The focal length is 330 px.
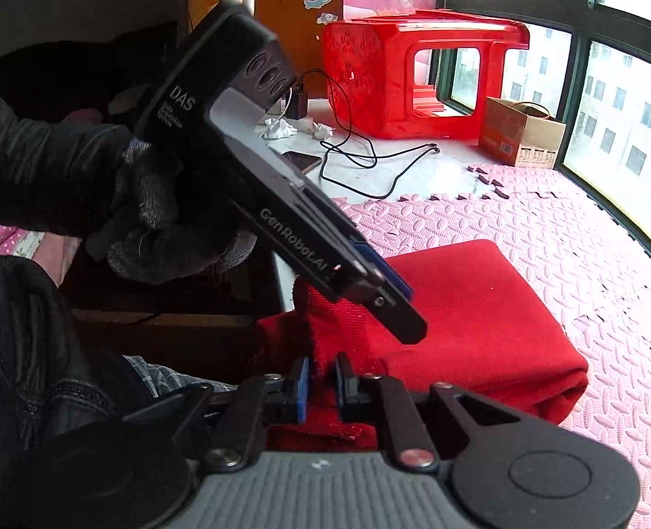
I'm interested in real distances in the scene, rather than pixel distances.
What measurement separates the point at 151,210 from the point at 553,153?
0.890 meters

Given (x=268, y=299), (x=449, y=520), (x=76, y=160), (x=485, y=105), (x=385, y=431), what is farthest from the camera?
(x=485, y=105)

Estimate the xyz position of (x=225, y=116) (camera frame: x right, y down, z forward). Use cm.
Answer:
(-5.0, -7.5, 14.8)

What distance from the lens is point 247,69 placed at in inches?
5.32

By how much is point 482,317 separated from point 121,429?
0.233 meters

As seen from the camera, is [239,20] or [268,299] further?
[268,299]

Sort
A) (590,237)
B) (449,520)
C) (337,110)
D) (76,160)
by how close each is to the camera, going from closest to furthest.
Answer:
(449,520) → (76,160) → (590,237) → (337,110)

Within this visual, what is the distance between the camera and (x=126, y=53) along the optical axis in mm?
1027

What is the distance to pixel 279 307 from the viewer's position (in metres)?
0.325

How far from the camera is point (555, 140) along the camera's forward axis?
2.091ft

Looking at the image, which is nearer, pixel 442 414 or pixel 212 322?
pixel 442 414

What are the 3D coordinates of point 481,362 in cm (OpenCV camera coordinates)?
(10.1, 6.2, 18.8)

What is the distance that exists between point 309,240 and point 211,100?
0.266ft

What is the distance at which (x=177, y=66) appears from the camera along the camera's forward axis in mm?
125

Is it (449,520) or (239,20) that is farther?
(239,20)

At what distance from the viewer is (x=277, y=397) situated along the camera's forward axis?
9.3 centimetres

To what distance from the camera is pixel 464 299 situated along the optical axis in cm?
23.9

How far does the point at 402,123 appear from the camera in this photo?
690mm

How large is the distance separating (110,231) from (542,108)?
0.982m

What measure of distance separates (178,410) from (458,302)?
214mm

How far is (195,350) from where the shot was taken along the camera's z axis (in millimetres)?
375

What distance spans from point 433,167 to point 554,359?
50.4 centimetres

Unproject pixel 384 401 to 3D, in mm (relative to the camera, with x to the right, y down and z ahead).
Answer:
(16, 36, 80)
